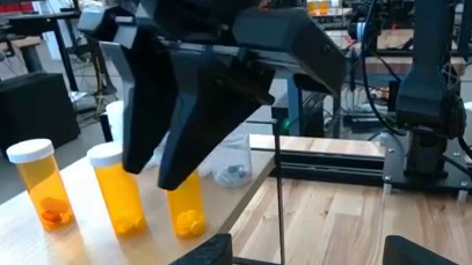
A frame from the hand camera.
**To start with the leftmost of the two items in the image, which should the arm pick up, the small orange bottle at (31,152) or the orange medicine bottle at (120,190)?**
The small orange bottle

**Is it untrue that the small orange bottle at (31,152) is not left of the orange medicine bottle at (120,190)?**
Yes

